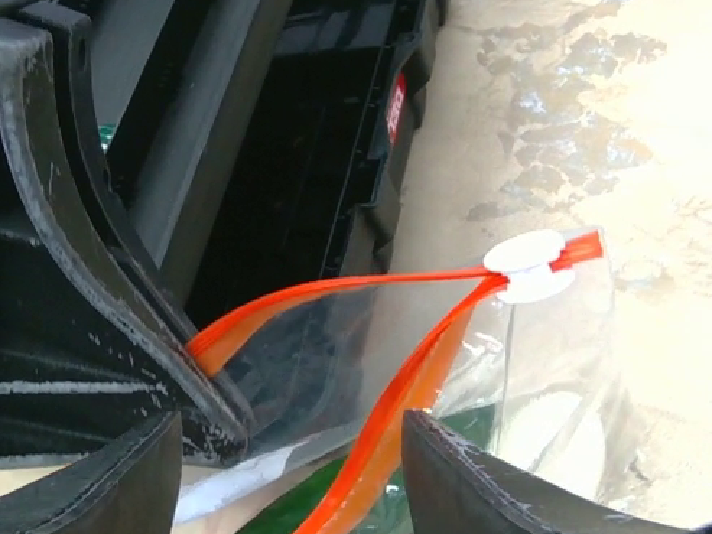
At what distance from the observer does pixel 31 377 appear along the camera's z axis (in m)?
0.14

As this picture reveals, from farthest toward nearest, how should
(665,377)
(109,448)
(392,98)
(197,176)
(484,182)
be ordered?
(484,182)
(392,98)
(665,377)
(197,176)
(109,448)

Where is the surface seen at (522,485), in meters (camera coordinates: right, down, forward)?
(0.024, 0.032, 0.095)

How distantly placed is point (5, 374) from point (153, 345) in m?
0.03

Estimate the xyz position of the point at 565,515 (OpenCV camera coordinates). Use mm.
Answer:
(26, 31, 81)

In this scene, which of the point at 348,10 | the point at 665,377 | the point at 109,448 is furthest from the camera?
the point at 348,10

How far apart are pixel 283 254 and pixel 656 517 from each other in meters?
0.26

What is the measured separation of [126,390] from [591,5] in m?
0.45

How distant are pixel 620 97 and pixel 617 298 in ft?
0.47

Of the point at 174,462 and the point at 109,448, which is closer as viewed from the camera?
the point at 109,448

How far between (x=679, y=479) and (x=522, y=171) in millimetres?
203

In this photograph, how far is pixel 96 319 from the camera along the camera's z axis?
0.457ft

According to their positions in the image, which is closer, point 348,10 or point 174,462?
point 174,462

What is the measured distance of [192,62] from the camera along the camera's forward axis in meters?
0.33

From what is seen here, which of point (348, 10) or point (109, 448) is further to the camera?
point (348, 10)

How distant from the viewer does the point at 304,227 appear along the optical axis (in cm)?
43.7

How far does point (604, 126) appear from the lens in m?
0.42

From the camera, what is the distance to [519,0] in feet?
1.61

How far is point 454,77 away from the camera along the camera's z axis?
483mm

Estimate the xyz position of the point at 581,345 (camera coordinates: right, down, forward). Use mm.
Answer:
(124, 44, 362)

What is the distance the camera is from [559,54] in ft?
1.50

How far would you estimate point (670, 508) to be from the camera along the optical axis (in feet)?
1.03

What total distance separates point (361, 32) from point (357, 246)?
0.24 meters
